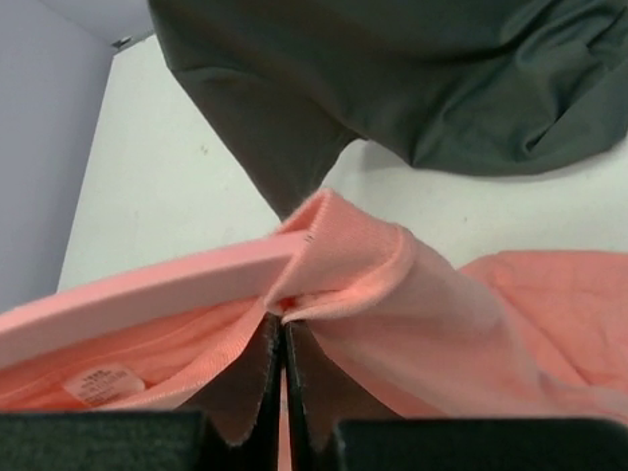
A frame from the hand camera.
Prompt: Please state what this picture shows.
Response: The picture shows a close view of a dark gripper at a piece of fabric, with further fabric lying on a pale surface.

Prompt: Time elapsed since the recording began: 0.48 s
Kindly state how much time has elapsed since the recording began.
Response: The elapsed time is 0.48 s.

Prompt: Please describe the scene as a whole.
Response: A salmon-pink cloth is bunched up at the tips of a black gripper in the foreground. Behind it, a dark greenish-grey cloth lies across a pale, flat surface. A plain grey area is visible at the upper left.

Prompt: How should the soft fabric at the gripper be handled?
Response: Pinch a fold and lift gently.

Prompt: What depth would a depth sensor at the camera report for the salmon-pink cloth t-shirt near (360, 262)? A rough figure will do. Reply in plain English.
Response: The salmon-pink cloth t-shirt near (360, 262) has a depth from the camera of 14 cm.

Prompt: Tell me the distance from the viewpoint to the point at (526, 31). A rough figure will do. Reply in plain English.
Response: The point at (526, 31) is at a depth of 41 cm.

